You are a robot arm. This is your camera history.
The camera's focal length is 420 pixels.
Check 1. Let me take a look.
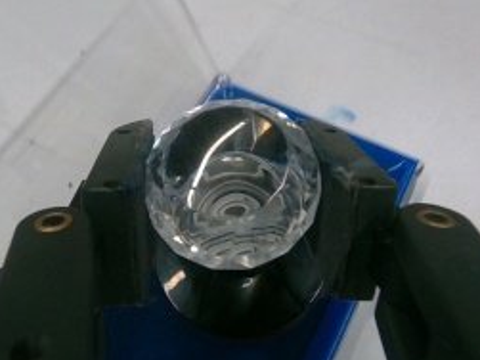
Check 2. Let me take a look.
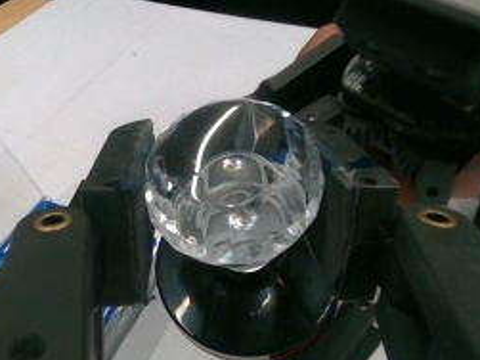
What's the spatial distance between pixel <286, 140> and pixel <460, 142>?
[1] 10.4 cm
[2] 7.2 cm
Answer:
2
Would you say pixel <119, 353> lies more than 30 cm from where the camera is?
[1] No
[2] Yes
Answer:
1
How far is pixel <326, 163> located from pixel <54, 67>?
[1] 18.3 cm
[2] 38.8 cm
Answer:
2
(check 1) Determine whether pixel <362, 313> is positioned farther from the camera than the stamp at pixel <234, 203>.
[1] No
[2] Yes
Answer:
2
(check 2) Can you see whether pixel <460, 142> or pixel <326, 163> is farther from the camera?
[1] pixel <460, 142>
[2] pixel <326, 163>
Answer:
1
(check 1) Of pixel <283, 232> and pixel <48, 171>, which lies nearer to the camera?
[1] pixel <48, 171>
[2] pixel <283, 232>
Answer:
2
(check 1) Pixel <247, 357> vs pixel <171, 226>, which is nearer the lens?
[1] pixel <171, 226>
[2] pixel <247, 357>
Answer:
1
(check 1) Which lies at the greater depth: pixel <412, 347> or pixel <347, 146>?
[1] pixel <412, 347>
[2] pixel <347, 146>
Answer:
2
